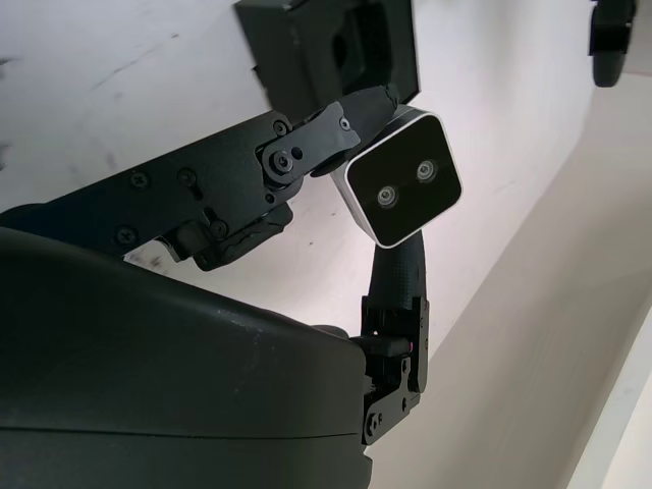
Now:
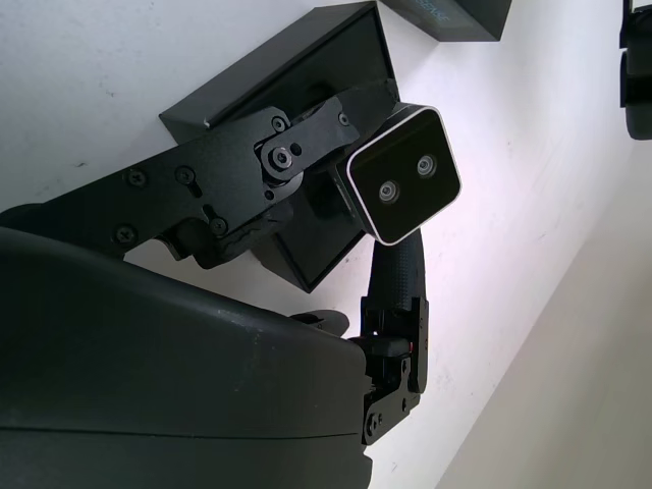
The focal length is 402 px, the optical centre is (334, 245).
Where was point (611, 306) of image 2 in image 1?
[554, 258]
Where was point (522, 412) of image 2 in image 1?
[472, 344]
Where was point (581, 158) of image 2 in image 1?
[542, 120]
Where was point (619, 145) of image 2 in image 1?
[575, 116]
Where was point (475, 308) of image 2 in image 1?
[443, 240]
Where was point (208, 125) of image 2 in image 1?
[287, 8]
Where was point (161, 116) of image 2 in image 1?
[234, 5]
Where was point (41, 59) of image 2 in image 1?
out of view
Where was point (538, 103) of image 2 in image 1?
[512, 59]
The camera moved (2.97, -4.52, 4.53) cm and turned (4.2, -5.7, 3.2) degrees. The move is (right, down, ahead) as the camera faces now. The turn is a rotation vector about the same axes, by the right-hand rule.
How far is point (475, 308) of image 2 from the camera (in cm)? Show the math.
Match in image 1: (443, 240)
Lens distortion: small
Corrected for the turn = (443, 240) rotated by (-4.2, 5.7, -3.2) degrees = (488, 262)
Parallax in y = 262 - 308 = -46 px
Pixels from centre = 262 - 245 = 17 px
Depth = (focal length * move down - pixels from centre * move ahead) / parallax = (402 * (-4.52) - 17 * 4.53) / (-46) = (-1817.04 - 77.01) / (-46) = -1894.05 / (-46) = 41.2 cm
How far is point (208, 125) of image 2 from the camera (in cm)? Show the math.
Match in image 1: (287, 8)
Lens distortion: small
Corrected for the turn = (287, 8) rotated by (-4.2, 5.7, -3.2) degrees = (317, 50)
Parallax in x = 317 - 208 = 109 px
Pixels from centre = 317 - 334 = -17 px
Depth = (focal length * move right - pixels from centre * move ahead) / parallax = (402 * 2.97 - (-17) * 4.53) / 109 = (1193.94 - (-77.01)) / 109 = 1270.95 / 109 = 11.7 cm
